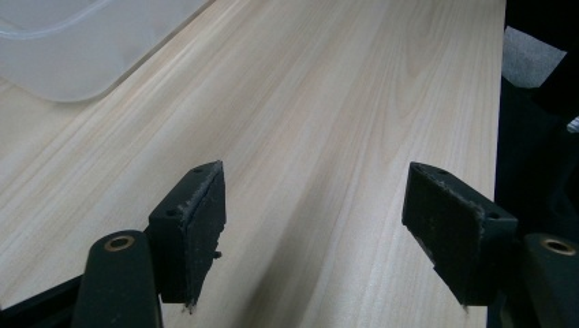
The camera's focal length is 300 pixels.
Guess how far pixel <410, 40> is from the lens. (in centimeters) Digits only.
23.4
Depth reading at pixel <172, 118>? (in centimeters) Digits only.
16.2
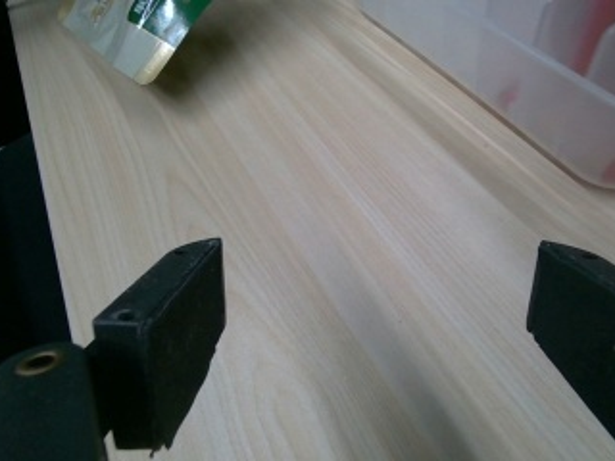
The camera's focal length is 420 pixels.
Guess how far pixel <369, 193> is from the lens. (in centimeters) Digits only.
19.1
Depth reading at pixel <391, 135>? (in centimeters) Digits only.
20.7
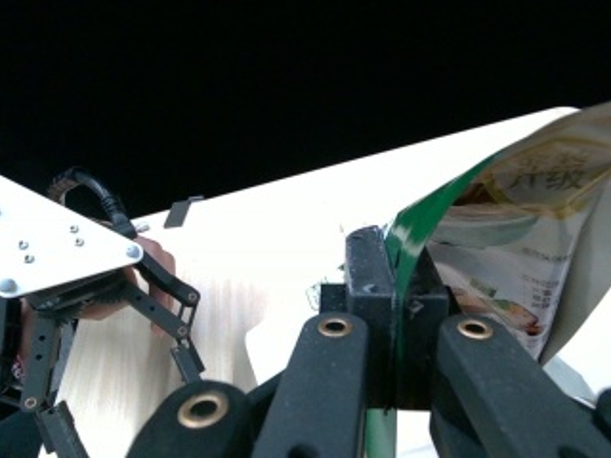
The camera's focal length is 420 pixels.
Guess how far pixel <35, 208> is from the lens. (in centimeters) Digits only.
21.1
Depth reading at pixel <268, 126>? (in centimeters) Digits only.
97.3
